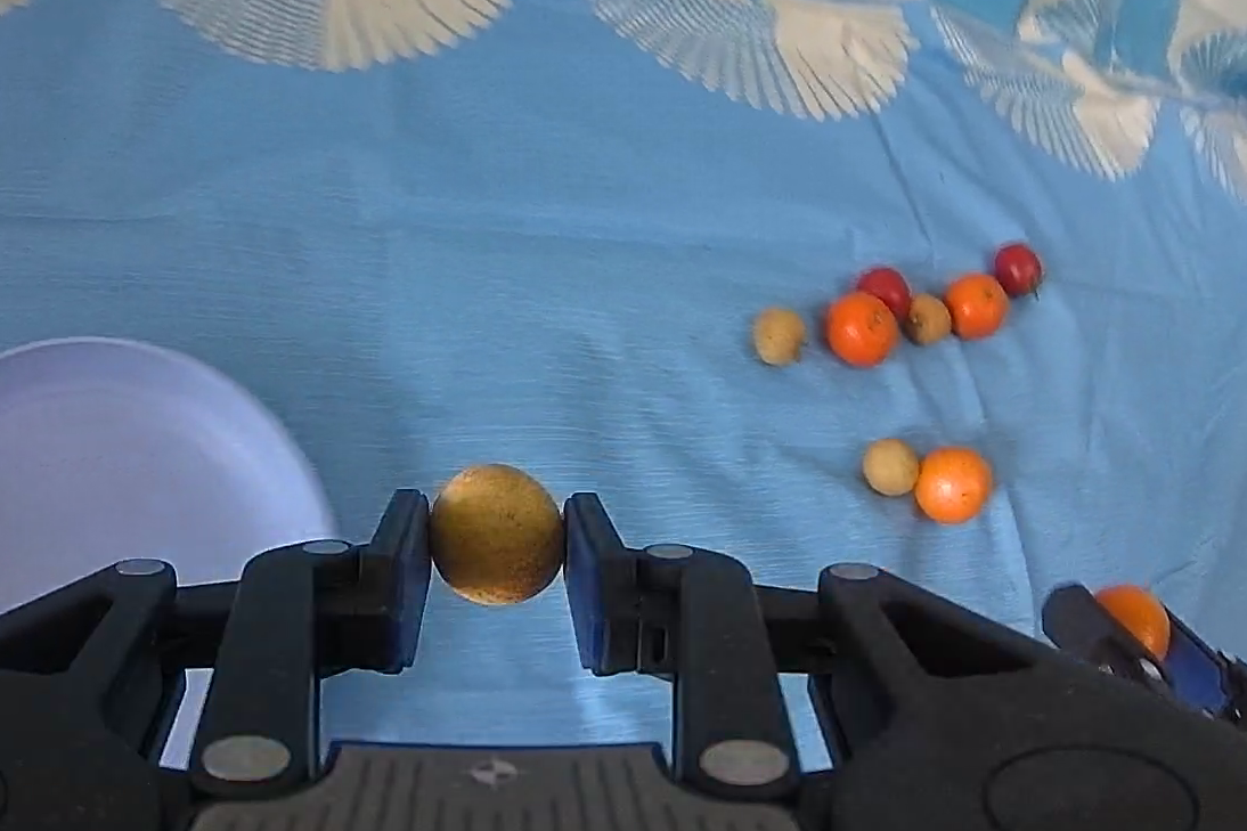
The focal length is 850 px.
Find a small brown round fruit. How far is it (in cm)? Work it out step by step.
Position in the image: (497, 550)
Endpoints: (496, 464), (496, 604)
Apparent size = 604 - 464 = 140 px
Physical size ≈ 2.3 cm
Depth = focal length · physical size / apparent size = 850 · 2.3 / 140 = 14.0 cm
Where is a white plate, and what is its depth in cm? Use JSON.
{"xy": [70, 458], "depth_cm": 30.4}
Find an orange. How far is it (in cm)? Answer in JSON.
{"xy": [953, 483], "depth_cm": 35.0}
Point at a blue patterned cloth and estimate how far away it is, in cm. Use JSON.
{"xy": [526, 230], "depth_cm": 41.7}
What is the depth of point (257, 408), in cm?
31.6
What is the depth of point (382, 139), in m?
0.430
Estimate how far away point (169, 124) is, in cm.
40.8
